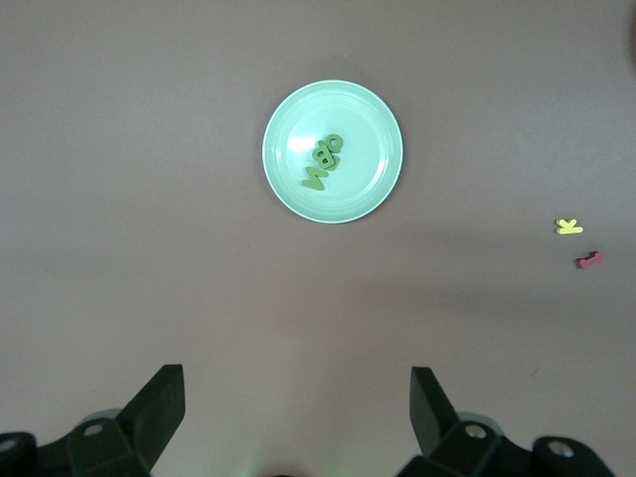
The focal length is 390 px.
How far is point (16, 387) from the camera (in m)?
0.667
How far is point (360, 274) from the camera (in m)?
0.601
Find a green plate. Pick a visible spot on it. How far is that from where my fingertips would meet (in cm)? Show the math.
Where the fingertips would meet: pixel (297, 388), depth ≈ 16.4 cm
Green plate: pixel (332, 106), depth ≈ 55.4 cm
Forward = object depth - fingertip depth = 55.4 - 16.4 = 39.0 cm
Right of the fingertips ≈ 2.6 cm
Down from the fingertips ≈ -25.8 cm
Distance = sqrt(forward^2 + right^2 + down^2) = sqrt(39.0^2 + 2.6^2 + (-25.8)^2) = 46.8 cm
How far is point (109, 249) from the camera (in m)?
0.616
